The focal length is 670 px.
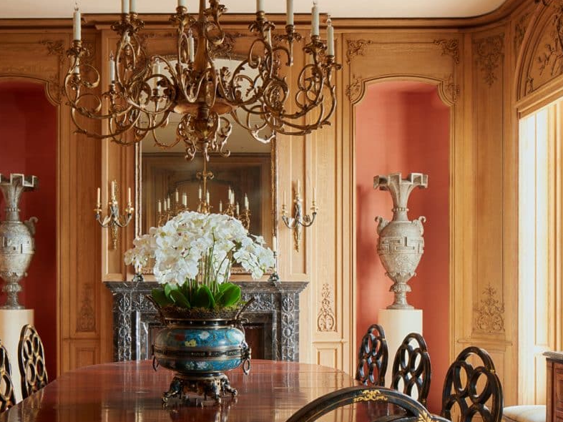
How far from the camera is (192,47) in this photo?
2.71 meters

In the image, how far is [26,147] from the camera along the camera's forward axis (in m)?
5.68

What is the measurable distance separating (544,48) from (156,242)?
12.2 feet

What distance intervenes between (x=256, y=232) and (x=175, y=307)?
3202mm

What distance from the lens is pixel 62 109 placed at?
540cm

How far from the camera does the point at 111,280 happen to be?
5.16 metres

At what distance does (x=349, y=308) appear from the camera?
551 centimetres

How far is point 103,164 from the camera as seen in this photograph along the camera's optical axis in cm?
528

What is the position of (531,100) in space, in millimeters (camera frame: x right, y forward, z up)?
(1775, 5086, 782)

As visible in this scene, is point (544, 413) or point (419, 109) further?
point (419, 109)

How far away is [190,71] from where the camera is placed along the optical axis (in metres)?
2.57

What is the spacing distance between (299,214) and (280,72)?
114 centimetres

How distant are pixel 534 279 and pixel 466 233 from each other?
0.65 meters

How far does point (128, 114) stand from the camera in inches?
112

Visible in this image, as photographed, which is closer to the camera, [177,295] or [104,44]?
[177,295]

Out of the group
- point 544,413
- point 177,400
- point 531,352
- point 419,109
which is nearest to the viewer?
point 177,400

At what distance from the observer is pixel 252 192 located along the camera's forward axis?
17.8ft

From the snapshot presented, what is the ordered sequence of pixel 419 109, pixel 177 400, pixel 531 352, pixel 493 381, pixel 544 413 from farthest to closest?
pixel 419 109
pixel 531 352
pixel 544 413
pixel 177 400
pixel 493 381

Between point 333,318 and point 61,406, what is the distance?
354cm

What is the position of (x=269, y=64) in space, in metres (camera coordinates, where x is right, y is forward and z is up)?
(-0.05, 2.64, 0.56)

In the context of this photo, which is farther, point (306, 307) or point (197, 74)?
point (306, 307)

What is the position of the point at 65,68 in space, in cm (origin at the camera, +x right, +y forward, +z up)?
(-179, 548, 118)

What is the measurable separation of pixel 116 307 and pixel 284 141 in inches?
73.9
